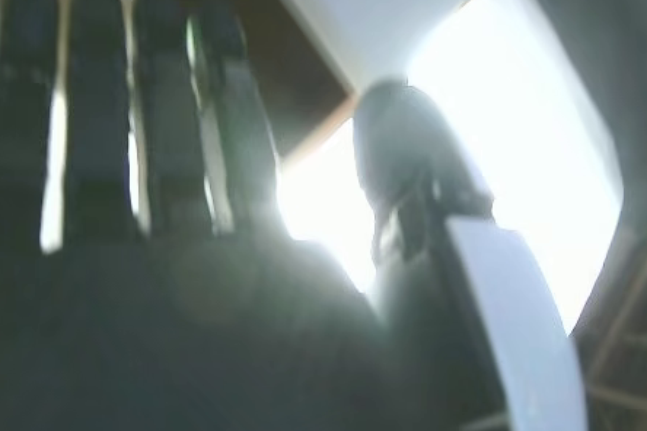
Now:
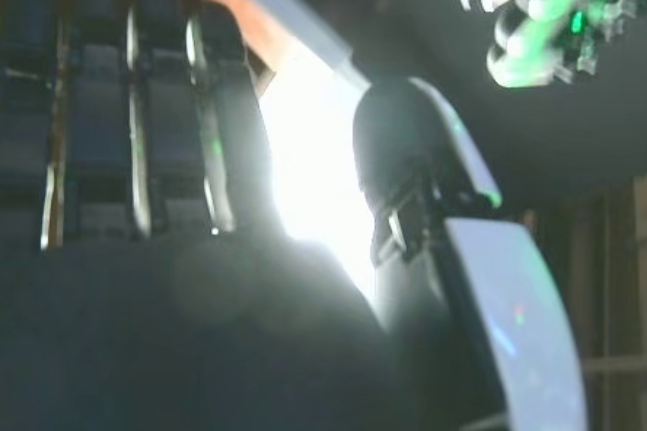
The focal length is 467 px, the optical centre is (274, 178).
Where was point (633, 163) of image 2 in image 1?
out of view
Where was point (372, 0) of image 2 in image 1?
out of view
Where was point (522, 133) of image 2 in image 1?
out of view
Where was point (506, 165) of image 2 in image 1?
out of view
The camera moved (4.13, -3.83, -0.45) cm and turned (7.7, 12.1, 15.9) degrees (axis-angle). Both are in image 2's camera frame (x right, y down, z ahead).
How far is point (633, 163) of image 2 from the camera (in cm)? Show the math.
Match in image 1: out of view, so can't triangulate
Depth by eye ≈ 77.9 cm
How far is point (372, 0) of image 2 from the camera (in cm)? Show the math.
Match in image 1: out of view, so can't triangulate
Depth by eye ≈ 81.3 cm
